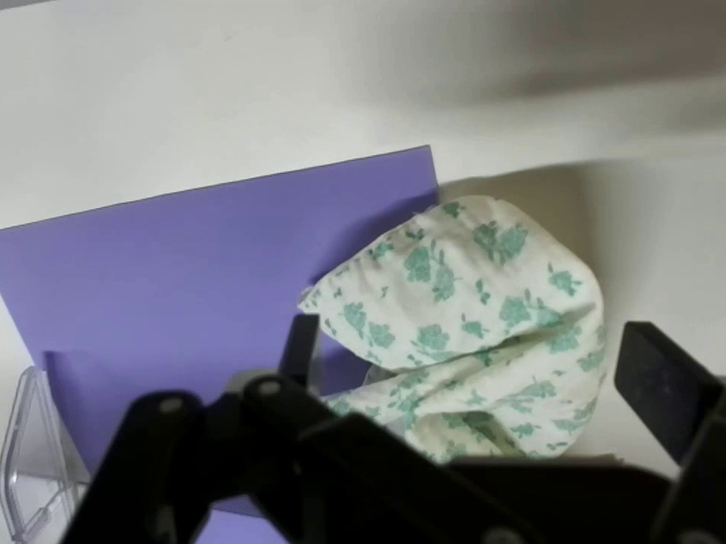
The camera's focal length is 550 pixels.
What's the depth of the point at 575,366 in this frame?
21.6 centimeters

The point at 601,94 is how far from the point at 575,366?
12.1 centimeters

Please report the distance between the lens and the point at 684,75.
23.8 centimeters

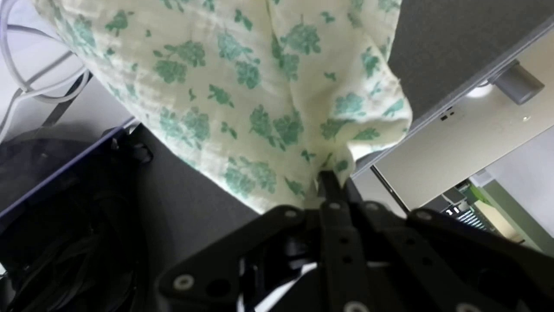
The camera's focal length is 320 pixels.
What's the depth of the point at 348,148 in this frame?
16.5 centimeters

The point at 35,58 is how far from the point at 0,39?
5.7 centimeters

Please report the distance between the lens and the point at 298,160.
17.6 centimeters

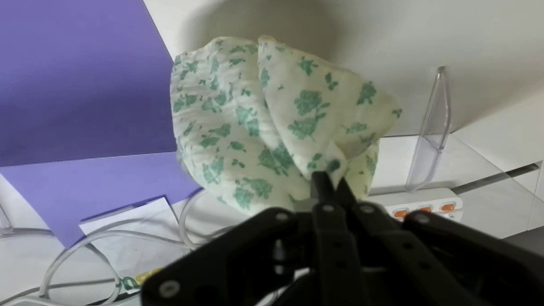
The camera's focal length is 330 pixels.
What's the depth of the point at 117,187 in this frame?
45.7 centimeters

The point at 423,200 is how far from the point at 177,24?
45.5 centimeters

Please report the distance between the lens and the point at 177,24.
37.7 centimeters

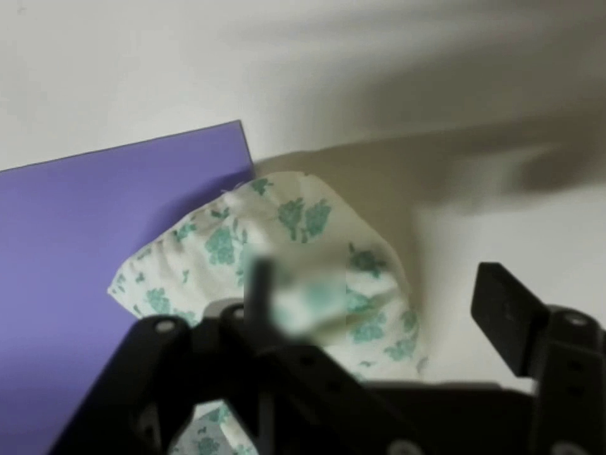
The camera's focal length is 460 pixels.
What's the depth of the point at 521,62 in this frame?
19.5 centimeters

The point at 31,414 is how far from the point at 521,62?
32.4 centimeters

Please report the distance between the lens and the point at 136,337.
10.7 centimeters

